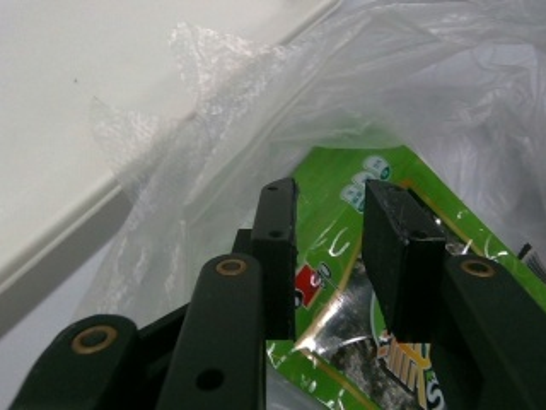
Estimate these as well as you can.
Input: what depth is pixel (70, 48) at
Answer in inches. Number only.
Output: 5.8
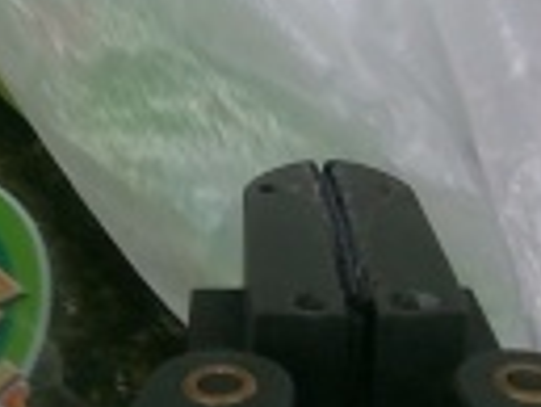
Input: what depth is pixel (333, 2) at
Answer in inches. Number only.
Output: 7.1
